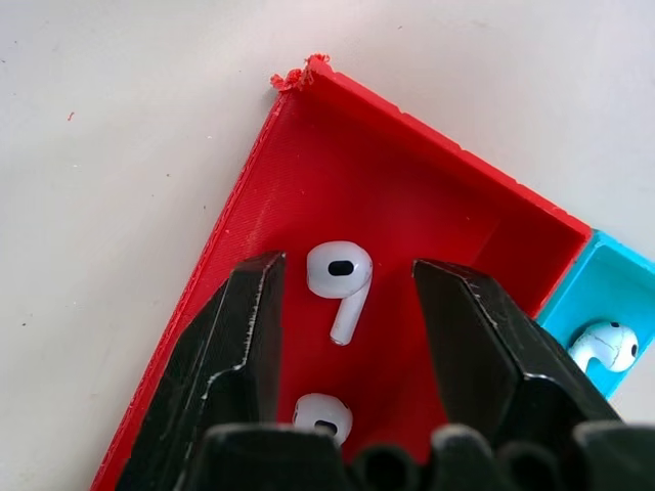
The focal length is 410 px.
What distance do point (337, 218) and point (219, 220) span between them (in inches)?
1.22

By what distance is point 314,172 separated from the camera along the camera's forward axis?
4.12 inches

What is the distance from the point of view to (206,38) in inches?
3.87

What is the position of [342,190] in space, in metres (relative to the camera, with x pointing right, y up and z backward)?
(0.005, 0.014, -0.107)

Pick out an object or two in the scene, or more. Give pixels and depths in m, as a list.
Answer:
- red-and-teal tray [257, 193]: 0.105 m

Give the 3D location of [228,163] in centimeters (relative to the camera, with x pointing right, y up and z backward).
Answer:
(-2.4, 2.1, -10.4)

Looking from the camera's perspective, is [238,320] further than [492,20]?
No

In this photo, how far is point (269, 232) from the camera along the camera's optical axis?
108mm

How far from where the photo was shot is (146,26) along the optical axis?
0.317 ft

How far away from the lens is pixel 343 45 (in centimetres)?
10.1

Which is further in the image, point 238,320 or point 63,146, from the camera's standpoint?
point 63,146

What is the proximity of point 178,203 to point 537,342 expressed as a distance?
8.8 centimetres

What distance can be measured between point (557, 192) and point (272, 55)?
8.8 cm

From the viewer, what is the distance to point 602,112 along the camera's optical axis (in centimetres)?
11.3

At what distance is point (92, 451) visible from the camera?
119mm

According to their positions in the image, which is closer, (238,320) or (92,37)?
(238,320)

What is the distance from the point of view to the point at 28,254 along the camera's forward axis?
0.105 metres

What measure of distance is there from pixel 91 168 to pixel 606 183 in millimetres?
143
